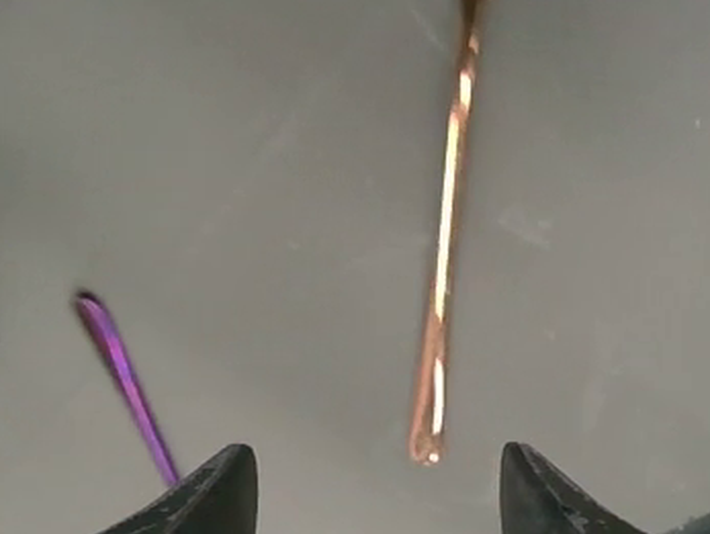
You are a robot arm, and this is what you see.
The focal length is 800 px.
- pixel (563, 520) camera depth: 9.8 cm
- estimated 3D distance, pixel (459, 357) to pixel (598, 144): 8.0 cm
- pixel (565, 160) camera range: 19.9 cm
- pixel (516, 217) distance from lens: 21.1 cm
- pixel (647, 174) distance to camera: 19.4 cm
